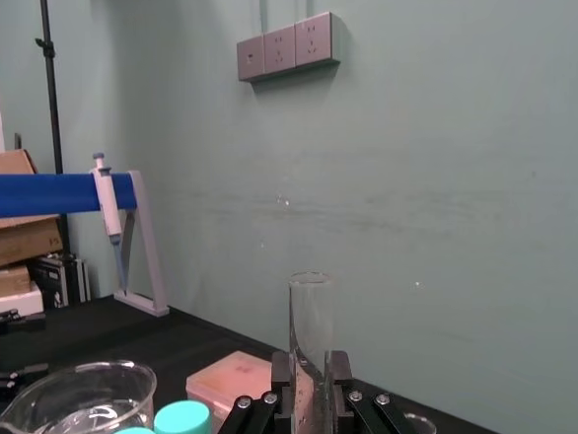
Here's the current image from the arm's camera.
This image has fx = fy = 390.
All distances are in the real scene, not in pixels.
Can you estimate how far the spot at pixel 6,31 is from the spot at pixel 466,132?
The spot at pixel 466,132 and the spot at pixel 6,31 are 239.5 centimetres apart.
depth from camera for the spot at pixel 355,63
Measured from the camera, the spot at pixel 355,63 is 77.9 centimetres away.
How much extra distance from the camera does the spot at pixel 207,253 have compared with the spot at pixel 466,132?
The spot at pixel 207,253 is more remote from the camera than the spot at pixel 466,132 by 48.9 centimetres.
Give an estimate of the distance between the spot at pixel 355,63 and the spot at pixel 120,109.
The actual distance between the spot at pixel 355,63 and the spot at pixel 120,109 is close to 94.4 centimetres.
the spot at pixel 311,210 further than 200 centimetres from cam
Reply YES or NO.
NO.
